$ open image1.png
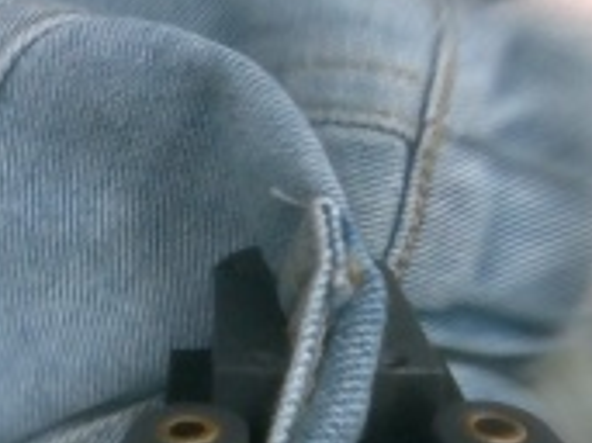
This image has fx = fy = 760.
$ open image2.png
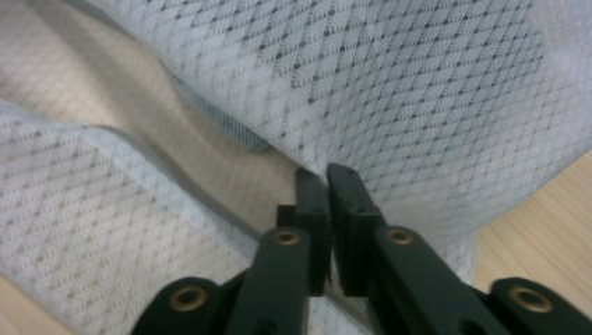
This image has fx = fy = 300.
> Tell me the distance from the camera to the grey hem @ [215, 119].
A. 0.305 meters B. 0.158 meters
B
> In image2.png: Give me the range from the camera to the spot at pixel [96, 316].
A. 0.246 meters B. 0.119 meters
B
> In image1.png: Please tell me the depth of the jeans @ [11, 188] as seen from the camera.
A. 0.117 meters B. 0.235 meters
A
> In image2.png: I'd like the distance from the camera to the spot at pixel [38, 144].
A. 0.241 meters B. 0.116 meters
B
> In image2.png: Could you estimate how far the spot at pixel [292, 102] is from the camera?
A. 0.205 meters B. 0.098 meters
B
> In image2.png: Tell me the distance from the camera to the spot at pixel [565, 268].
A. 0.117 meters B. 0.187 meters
B
